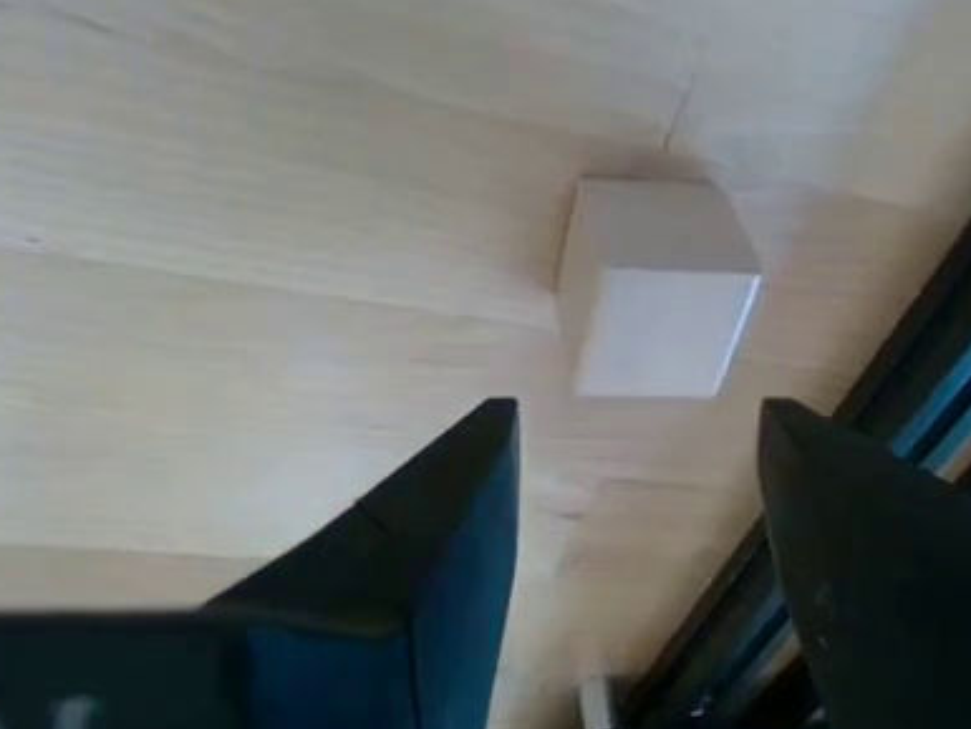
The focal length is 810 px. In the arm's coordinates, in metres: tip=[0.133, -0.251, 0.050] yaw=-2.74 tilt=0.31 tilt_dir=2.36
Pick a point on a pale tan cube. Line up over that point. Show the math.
Pale tan cube: pixel (659, 291)
Where the gripper would land: (603, 286)
Error right in the picture ≈ 0.009 m
Error up in the picture ≈ -0.002 m
Picture right, in the arm's axes = (cos(yaw), sin(yaw)) = (cos(-2.74), sin(-2.74)) = (-0.920, -0.391)
Picture up, in the arm's axes = (-sin(yaw), cos(yaw)) = (0.391, -0.920)
Move = error right × picture right + error up × picture up = 0.009 × (-0.920, -0.391) + (-0.002) × (0.391, -0.920) = (-0.009, -0.002) m
New position = tip + move = (0.133, -0.251) + (-0.009, -0.002) = (0.124, -0.253) m
Length of the move = √((-0.009)² + (-0.002)²) = 0.009 m
Already lined up (within 0.02 m)? 0.009 < 0.02, so yes
